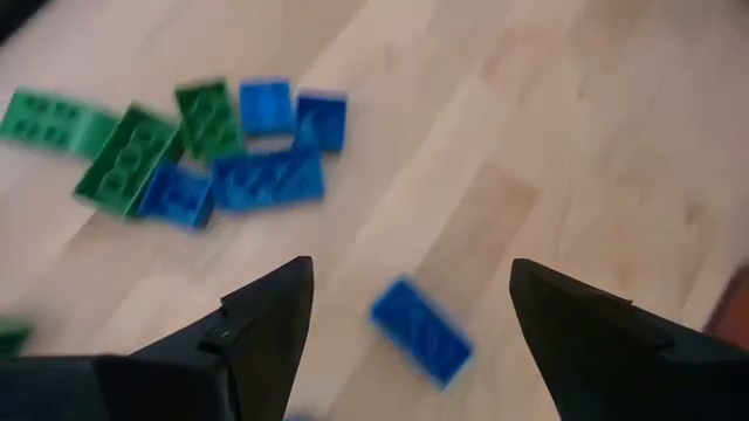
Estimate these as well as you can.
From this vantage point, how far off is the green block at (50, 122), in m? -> Approximately 0.217 m
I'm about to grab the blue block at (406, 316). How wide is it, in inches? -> Approximately 1.1 in
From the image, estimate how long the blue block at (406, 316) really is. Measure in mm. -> Approximately 64 mm
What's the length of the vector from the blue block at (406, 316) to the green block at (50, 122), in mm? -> Approximately 238 mm
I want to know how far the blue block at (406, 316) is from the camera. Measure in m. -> Approximately 0.232 m
